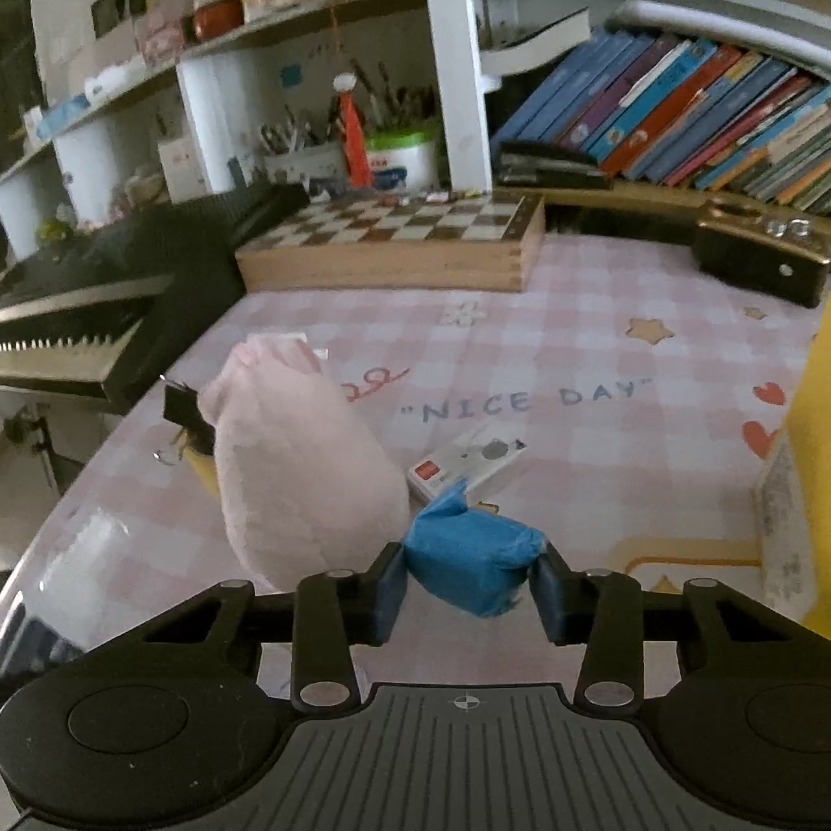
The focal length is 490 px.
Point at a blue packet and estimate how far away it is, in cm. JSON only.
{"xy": [470, 559], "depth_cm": 12.2}
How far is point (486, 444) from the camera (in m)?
0.247
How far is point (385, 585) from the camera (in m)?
0.105
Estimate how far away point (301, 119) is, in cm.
64.4
